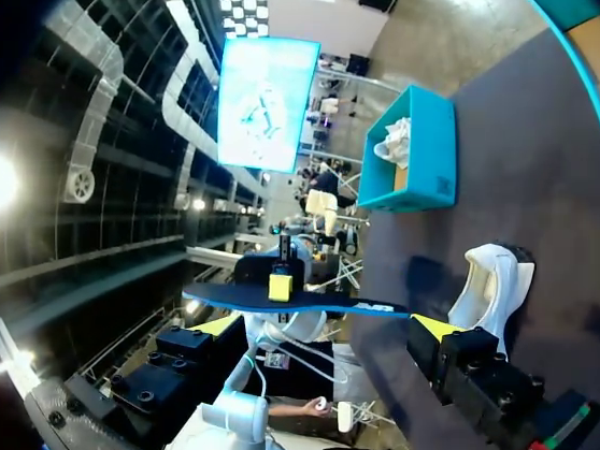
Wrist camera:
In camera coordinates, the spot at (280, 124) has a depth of 59.9 inches.
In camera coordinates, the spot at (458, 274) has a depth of 15.5 inches.
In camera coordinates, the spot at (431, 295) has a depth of 18.7 inches.
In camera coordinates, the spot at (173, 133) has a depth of 178.3 inches.
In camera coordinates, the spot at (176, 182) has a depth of 203.3 inches.
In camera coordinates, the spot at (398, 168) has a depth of 30.8 inches.
